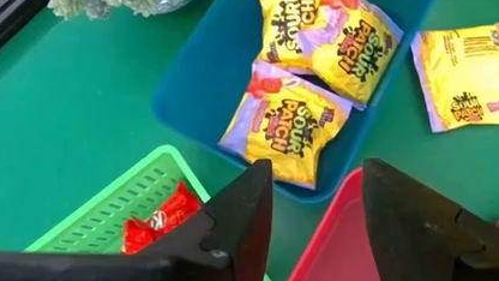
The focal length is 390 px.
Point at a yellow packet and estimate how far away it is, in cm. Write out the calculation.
Pixel: (475, 87)
Edges: (470, 27), (480, 123)
Size in the image = sqrt((480 - 470)^2 + (123 - 27)^2) = 97 px
True size ≈ 7.3 cm
Distance = focal length * true size / size in the image = 390 * 7.3 / 97 = 29.4 cm
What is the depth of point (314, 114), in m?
0.27
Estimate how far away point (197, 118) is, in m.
0.29
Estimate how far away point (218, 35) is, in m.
0.28
